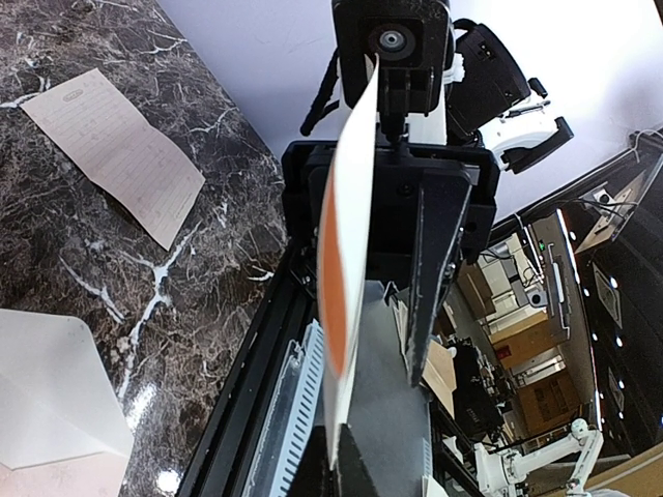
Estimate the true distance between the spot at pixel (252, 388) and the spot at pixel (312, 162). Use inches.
Approximately 10.3 in.

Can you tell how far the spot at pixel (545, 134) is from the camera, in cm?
About 36.4 cm from the camera.

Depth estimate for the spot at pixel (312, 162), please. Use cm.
About 15.2 cm from the camera.

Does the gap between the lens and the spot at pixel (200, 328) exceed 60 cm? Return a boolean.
False

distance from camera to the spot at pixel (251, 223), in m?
That's 0.482 m.

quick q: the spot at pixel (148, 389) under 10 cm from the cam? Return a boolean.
False

